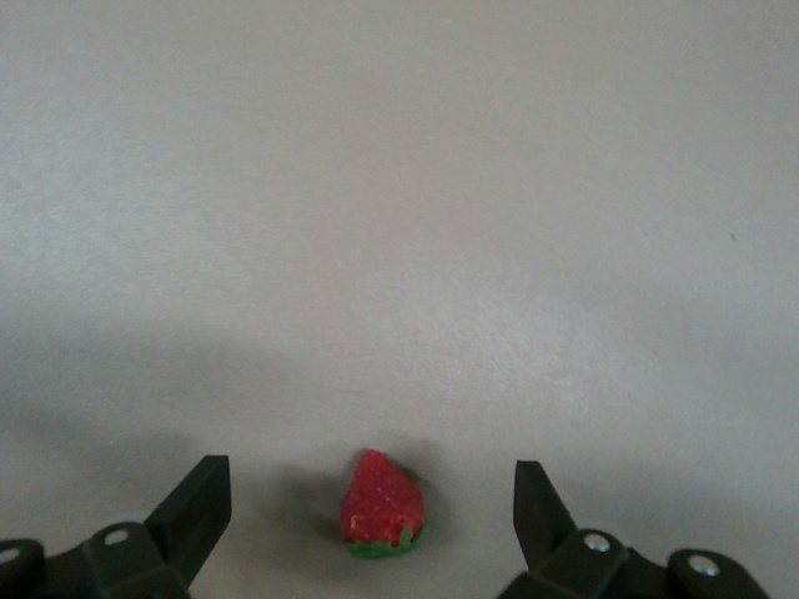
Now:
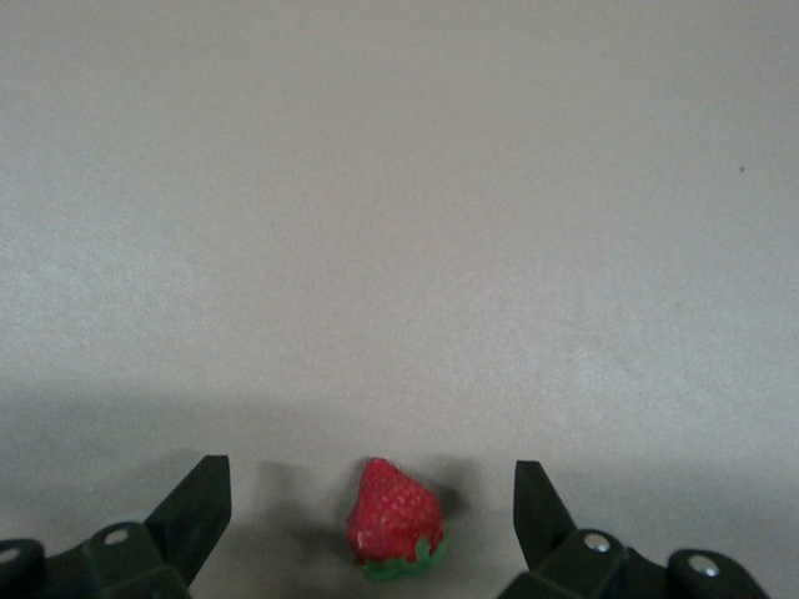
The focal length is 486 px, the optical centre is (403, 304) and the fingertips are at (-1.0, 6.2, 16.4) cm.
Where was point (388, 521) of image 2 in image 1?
[380, 510]
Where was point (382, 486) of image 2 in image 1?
[377, 477]
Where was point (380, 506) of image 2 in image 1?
[374, 495]
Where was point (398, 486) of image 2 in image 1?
[391, 479]
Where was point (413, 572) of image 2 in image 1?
[395, 554]
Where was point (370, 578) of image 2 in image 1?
[356, 554]
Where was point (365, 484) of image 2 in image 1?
[361, 473]
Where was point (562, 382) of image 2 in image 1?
[552, 386]
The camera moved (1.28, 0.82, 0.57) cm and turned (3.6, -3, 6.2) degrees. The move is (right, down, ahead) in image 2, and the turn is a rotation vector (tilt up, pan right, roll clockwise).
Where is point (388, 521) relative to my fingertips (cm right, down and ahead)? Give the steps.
Same point in image 1: (380, 510)
Lens distortion: small
Without the rotation = (380, 510) rotated by (-3.6, 3, -6.2) degrees = (430, 547)
Shift in x = 430 - 388 = 42 px
Pixels from centre = 430 - 403 = 27 px
Depth = (focal length * move right - pixels from centre * move ahead) / shift = (486 * 1.28 - 27 * 0.57) / 42 = (622.08 - 15.39) / 42 = 606.69 / 42 = 14.4 cm
Right of the camera = (x - centre x) * depth / focal length = (388 - 403) * 14.4 / 486 = -0.4 cm
Down from the camera = (y - centre y) * depth / focal length = (521 - 304) * 14.4 / 486 = 6.4 cm
From the fingertips = (right, down, depth) - fingertips = (-0.4, 6.4, 14.4) - (-1.0, 6.2, 16.4) = (0.6, 0.2, -2.0) cm
Is that point where the fingertips would close? yes
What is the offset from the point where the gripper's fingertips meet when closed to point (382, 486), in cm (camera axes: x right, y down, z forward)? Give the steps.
Same point in image 1: (377, 477)
Lens distortion: small
Without the rotation = (377, 477) rotated by (-3.6, 3, -6.2) degrees = (423, 513)
Shift in x = 423 - 382 = 41 px
Pixels from centre = 423 - 403 = 20 px
Depth = (focal length * move right - pixels from centre * move ahead) / shift = (486 * 1.28 - 20 * 0.57) / 41 = (622.08 - 11.4) / 41 = 610.68 / 41 = 14.9 cm
Right of the camera = (x - centre x) * depth / focal length = (382 - 403) * 14.9 / 486 = -0.6 cm
Down from the camera = (y - centre y) * depth / focal length = (486 - 304) * 14.9 / 486 = 5.6 cm
From the fingertips = (right, down, depth) - fingertips = (-0.6, 5.6, 14.9) - (-1.0, 6.2, 16.4) = (0.4, -0.6, -1.5) cm
Is that point where the fingertips would close? yes
